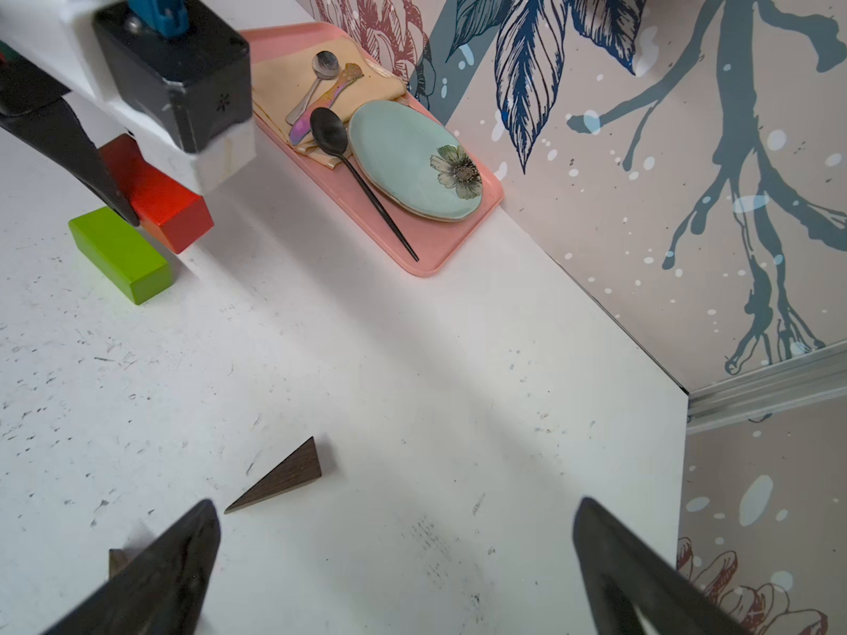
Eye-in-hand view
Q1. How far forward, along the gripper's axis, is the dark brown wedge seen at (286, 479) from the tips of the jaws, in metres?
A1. Looks like 0.099 m.

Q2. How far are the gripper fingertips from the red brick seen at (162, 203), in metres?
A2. Estimated at 0.198 m.

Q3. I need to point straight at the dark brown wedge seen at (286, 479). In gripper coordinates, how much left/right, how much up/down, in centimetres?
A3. Shift 7.4 cm left and 10.5 cm down.

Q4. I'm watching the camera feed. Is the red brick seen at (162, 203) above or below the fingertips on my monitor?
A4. The red brick seen at (162, 203) appears above the fingertips in the photo.

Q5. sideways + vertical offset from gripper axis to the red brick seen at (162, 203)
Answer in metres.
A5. Move 0.133 m left and 0.051 m up.

